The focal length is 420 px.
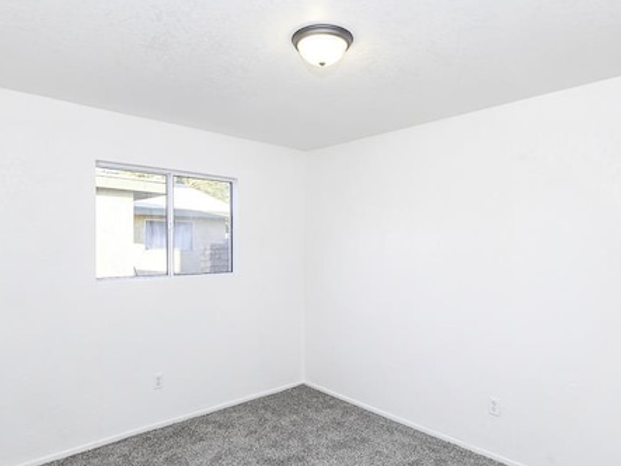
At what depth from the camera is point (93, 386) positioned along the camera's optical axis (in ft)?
10.2

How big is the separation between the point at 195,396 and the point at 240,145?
7.65 ft

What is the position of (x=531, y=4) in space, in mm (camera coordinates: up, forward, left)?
(932, 1792, -910)

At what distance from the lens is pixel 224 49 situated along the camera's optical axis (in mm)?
2198

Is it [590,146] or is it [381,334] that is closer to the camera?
[590,146]

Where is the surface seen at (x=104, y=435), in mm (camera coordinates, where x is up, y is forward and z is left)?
(-1542, 3150, 1566)

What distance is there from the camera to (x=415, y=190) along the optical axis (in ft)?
11.7

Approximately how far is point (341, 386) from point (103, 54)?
11.2 feet

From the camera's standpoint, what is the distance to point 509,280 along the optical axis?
296 cm

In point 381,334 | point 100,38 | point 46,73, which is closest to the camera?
point 100,38

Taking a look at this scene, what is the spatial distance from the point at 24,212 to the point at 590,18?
3.35 meters

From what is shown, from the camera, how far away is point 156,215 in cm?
364

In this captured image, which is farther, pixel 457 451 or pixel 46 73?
pixel 457 451

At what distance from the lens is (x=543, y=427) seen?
9.02 feet

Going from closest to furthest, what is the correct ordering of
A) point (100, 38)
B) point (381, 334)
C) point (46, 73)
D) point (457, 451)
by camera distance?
point (100, 38)
point (46, 73)
point (457, 451)
point (381, 334)

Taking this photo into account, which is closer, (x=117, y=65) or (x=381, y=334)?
(x=117, y=65)

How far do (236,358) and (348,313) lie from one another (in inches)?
45.7

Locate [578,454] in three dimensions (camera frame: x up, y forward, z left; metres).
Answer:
(-1.38, 2.59, -1.67)

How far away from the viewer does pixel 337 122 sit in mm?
3507

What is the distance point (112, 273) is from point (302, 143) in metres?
2.12

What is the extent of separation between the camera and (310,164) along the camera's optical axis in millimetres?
4560

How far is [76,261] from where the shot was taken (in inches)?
120

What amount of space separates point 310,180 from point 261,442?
2.59 metres
